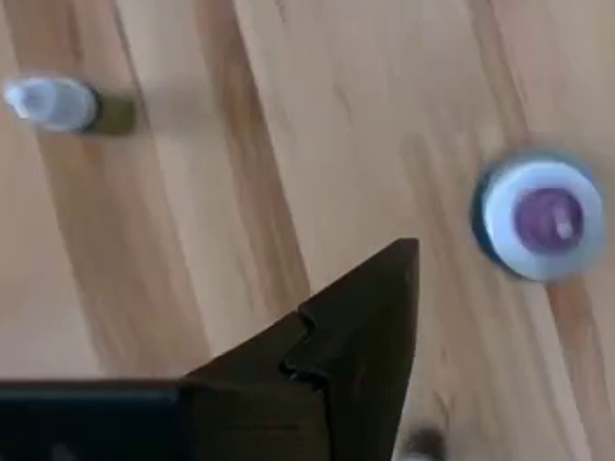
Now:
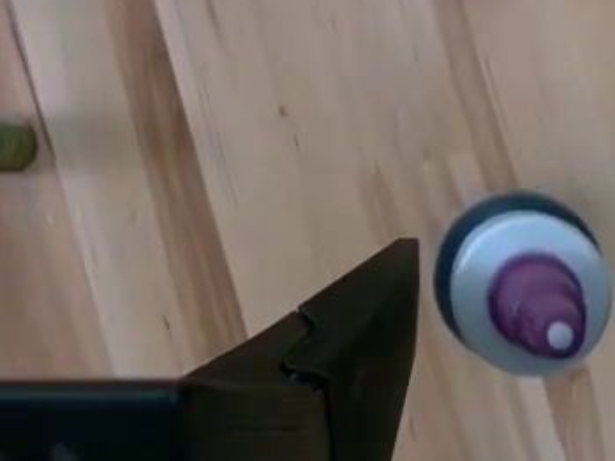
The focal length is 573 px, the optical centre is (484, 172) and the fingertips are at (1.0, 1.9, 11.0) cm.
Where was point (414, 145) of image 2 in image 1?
[450, 119]
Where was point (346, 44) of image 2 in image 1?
[392, 33]
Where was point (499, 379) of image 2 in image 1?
[513, 298]
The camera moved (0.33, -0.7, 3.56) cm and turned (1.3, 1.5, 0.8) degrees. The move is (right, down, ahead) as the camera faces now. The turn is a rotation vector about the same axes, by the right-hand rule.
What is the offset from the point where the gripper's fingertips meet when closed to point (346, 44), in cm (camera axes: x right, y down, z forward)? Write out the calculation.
Same point in image 1: (392, 33)
Lens distortion: small
With the camera's turn undone = (392, 33) rotated by (-1.3, -1.5, -0.8) degrees = (375, 47)
Disparity in x = 375 − 346 = 29 px
Pixels from centre = 375 − 484 = -109 px
Depth = (focal length × move right − pixels from centre × move ahead) ÷ disparity = (573 × 0.33 − (-109) × 3.56) ÷ 29 = (189.09 − (-388.04)) ÷ 29 = 577.13 ÷ 29 = 19.9 cm
Right of the camera = (x − centre x) × depth ÷ focal length = (346 − 484) × 19.9 ÷ 573 = -4.8 cm
Down from the camera = (y − centre y) × depth ÷ focal length = (44 − 172) × 19.9 ÷ 573 = -4.4 cm
From the fingertips = (right, down, depth) − fingertips = (-4.8, -4.4, 19.9) − (1.0, 1.9, 11.0) = (-5.8, -6.3, 8.9) cm
Would the fingertips close on that exact spot? no
